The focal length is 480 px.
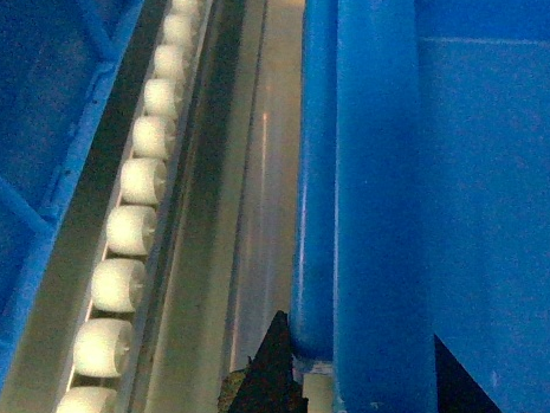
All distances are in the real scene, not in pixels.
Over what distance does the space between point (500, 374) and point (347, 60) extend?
0.639 feet

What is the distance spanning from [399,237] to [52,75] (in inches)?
11.13

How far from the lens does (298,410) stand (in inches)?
3.05

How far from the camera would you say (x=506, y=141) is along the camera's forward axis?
25.9cm

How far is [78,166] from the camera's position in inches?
11.90

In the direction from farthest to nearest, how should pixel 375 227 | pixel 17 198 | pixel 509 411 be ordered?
pixel 17 198
pixel 509 411
pixel 375 227

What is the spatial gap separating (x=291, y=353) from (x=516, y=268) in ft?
0.619

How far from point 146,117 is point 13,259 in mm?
130

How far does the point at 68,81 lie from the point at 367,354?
0.302 metres

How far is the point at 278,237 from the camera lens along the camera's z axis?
26.3 centimetres

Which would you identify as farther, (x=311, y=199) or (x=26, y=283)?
(x=26, y=283)

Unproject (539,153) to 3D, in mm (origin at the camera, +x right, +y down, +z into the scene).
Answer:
(147, -30, 255)

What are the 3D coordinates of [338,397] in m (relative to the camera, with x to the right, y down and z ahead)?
(0.009, 0.028, 0.068)

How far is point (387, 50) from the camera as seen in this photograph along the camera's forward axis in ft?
0.283

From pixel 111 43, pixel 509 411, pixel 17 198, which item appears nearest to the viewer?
pixel 509 411

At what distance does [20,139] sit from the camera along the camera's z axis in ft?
0.872

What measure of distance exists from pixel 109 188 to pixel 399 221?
0.310 metres

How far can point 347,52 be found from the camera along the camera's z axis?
0.287 ft

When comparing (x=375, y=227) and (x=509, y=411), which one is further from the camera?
(x=509, y=411)

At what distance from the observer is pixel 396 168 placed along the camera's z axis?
7.7cm

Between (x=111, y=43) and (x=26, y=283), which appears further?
(x=111, y=43)

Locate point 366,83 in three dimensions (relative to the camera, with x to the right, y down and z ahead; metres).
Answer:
(0.016, -0.021, 0.083)

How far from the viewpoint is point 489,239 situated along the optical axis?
0.792 feet
